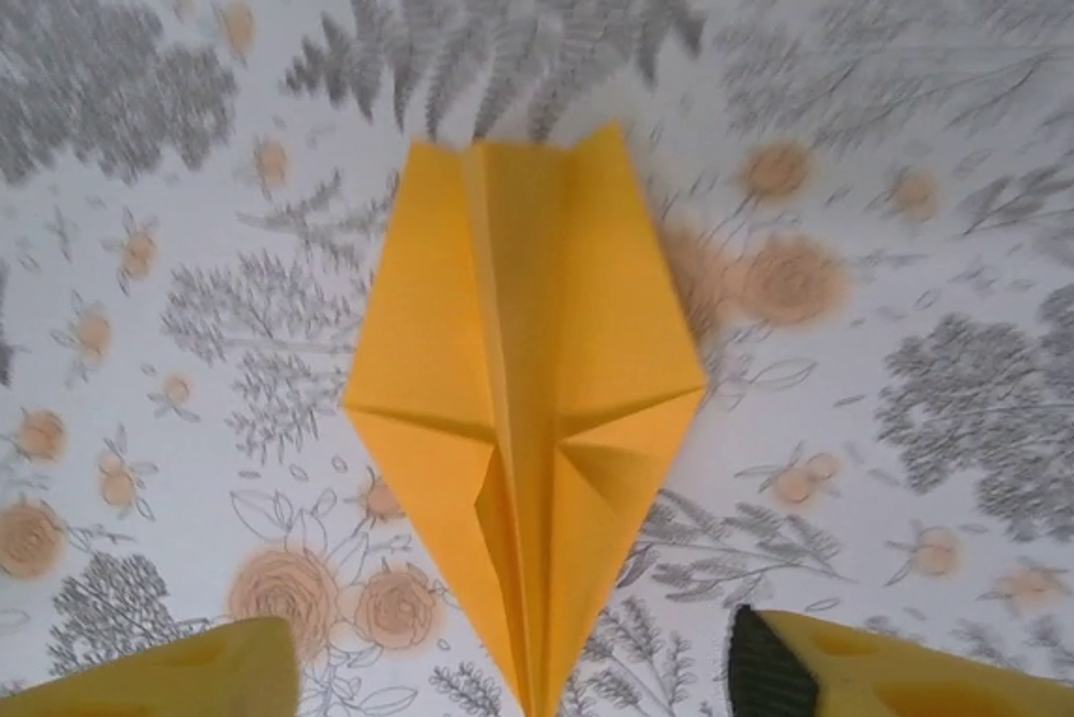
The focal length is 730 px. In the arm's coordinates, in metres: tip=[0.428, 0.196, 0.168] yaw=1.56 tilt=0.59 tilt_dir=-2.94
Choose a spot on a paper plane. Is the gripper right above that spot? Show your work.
Paper plane: at (530, 407)
Spot straight below the gripper: (576, 537)
Error right in the picture ≈ -0.013 m
Error up in the picture ≈ 0.041 m
Picture right, in the arm's axes = (cos(yaw), sin(yaw)) = (cos(1.56), sin(1.56)) = (0.011, 1.000)
Picture up, in the arm's axes = (-sin(yaw), cos(yaw)) = (-1.000, 0.011)
Move = error right · picture right + error up · picture up = -0.013 · (0.011, 1.000) + 0.041 · (-1.000, 0.011) = (-0.041, -0.013) m
Goal = tip + move = (0.428, 0.196) + (-0.041, -0.013) = (0.387, 0.183) m
Length of the move = √((-0.041)² + (-0.013)²) = 0.043 m
Lined up (within 0.02 m)? 0.043 ≥ 0.02, so no
